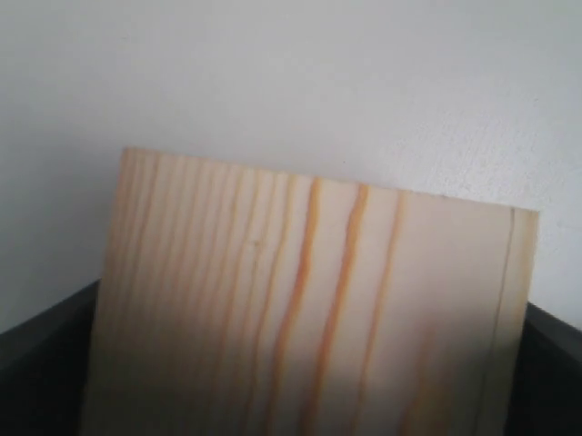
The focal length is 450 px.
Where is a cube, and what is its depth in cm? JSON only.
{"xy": [310, 308], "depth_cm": 8.0}
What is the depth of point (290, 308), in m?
0.08
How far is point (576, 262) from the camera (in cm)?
16.5
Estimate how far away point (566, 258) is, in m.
0.17
